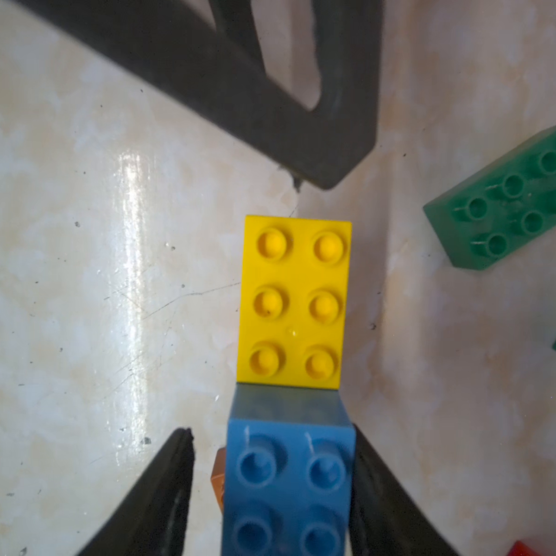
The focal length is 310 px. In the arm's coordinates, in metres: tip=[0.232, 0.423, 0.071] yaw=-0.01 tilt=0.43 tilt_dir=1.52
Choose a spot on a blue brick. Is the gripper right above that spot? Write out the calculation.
Blue brick: at (288, 485)
Going straight down, the gripper lands at: (268, 448)
Error right in the picture ≈ 0.005 m
Error up in the picture ≈ 0.003 m
Picture right, in the arm's axes = (cos(yaw), sin(yaw)) = (cos(-0.01), sin(-0.01)) = (1.000, -0.010)
Picture up, in the arm's axes = (-sin(yaw), cos(yaw)) = (0.010, 1.000)
Move = error right · picture right + error up · picture up = 0.005 · (1.000, -0.010) + 0.003 · (0.010, 1.000) = (0.005, 0.003) m
Target = tip + move = (0.232, 0.423) + (0.005, 0.003) = (0.237, 0.426) m
Length of the move = √(0.005² + 0.003²) = 0.006 m
Lined up (within 0.02 m)? 0.006 < 0.02, so yes
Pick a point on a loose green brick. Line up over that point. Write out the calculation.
Loose green brick: at (519, 193)
Going straight down, the gripper lands at: (268, 448)
Error right in the picture ≈ 0.100 m
Error up in the picture ≈ 0.079 m
Picture right, in the arm's axes = (cos(yaw), sin(yaw)) = (cos(-0.01), sin(-0.01)) = (1.000, -0.010)
Picture up, in the arm's axes = (-sin(yaw), cos(yaw)) = (0.010, 1.000)
Move = error right · picture right + error up · picture up = 0.100 · (1.000, -0.010) + 0.079 · (0.010, 1.000) = (0.101, 0.078) m
Target = tip + move = (0.232, 0.423) + (0.101, 0.078) = (0.333, 0.501) m
Length of the move = √(0.101² + 0.078²) = 0.128 m
Lined up already (within 0.02 m)? 0.128 ≥ 0.02, so no
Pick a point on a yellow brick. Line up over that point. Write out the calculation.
Yellow brick: at (293, 298)
Going straight down, the gripper lands at: (268, 448)
Error right in the picture ≈ 0.008 m
Error up in the picture ≈ 0.043 m
Picture right, in the arm's axes = (cos(yaw), sin(yaw)) = (cos(-0.01), sin(-0.01)) = (1.000, -0.010)
Picture up, in the arm's axes = (-sin(yaw), cos(yaw)) = (0.010, 1.000)
Move = error right · picture right + error up · picture up = 0.008 · (1.000, -0.010) + 0.043 · (0.010, 1.000) = (0.008, 0.043) m
Target = tip + move = (0.232, 0.423) + (0.008, 0.043) = (0.240, 0.466) m
Length of the move = √(0.008² + 0.043²) = 0.044 m
Lined up already (within 0.02 m)? 0.044 ≥ 0.02, so no
